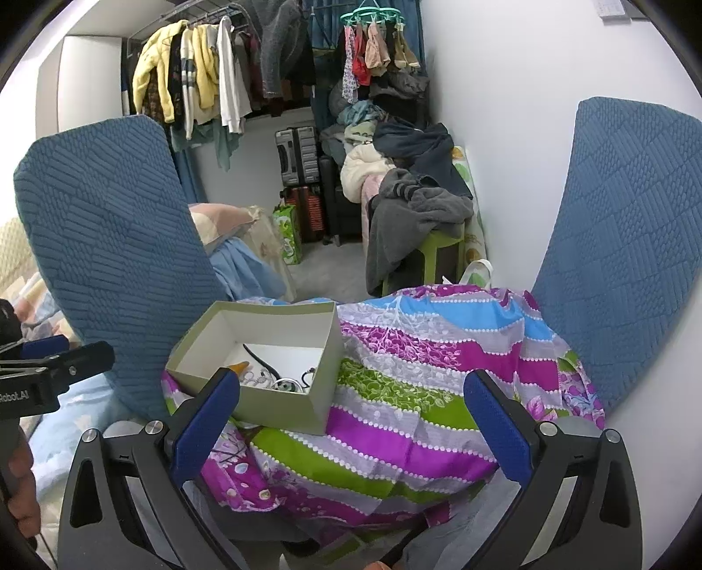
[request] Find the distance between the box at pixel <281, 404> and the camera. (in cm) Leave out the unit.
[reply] 30.3
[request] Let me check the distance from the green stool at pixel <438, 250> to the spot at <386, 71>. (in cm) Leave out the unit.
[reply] 110.5
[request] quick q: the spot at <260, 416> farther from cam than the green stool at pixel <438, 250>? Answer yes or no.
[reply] No
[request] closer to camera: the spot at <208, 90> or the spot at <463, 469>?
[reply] spot at <463, 469>
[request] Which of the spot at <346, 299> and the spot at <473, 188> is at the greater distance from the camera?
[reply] spot at <346, 299>
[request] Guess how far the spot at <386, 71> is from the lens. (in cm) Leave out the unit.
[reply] 110.1
